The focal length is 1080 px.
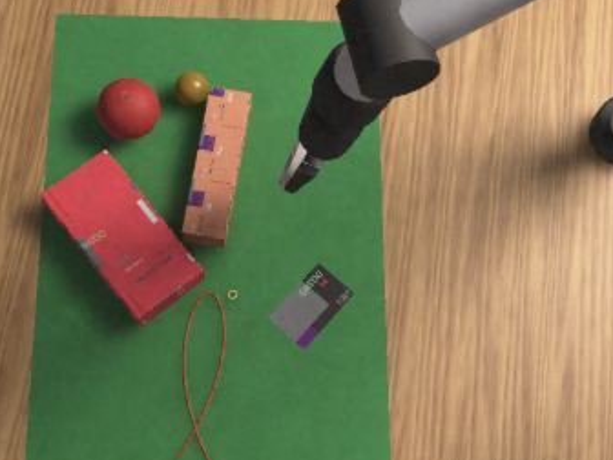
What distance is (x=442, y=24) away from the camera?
30.39 inches

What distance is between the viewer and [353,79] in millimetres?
838

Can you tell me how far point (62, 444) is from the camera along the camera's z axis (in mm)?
1153

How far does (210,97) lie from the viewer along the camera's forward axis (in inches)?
48.80

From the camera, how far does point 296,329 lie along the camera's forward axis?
47.29 inches

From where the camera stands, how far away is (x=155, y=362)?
1184 millimetres

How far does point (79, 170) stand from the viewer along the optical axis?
1.201 meters
